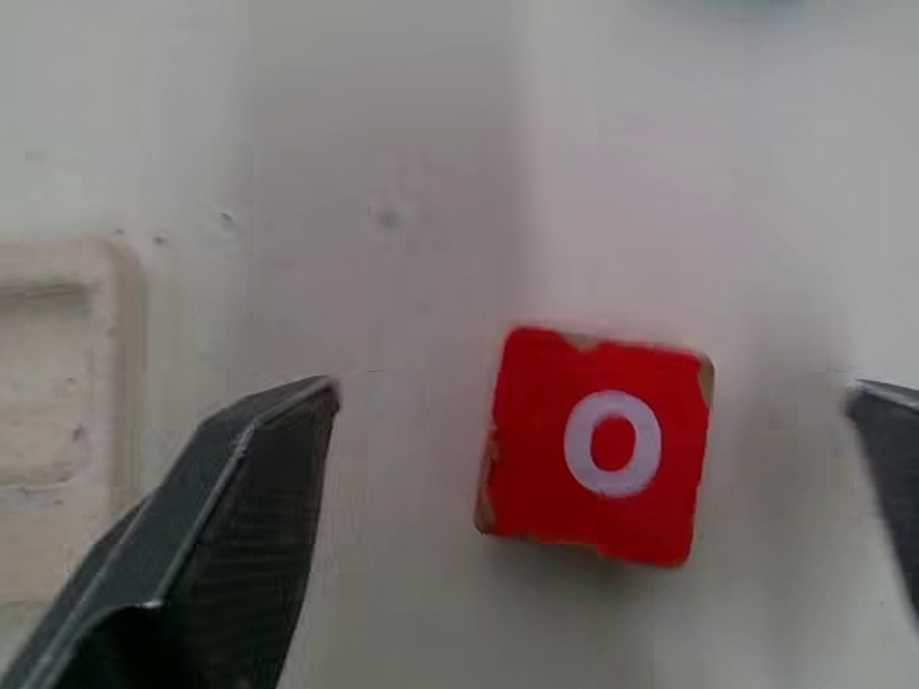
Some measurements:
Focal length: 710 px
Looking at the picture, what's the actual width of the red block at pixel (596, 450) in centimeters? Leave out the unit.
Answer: 2.9
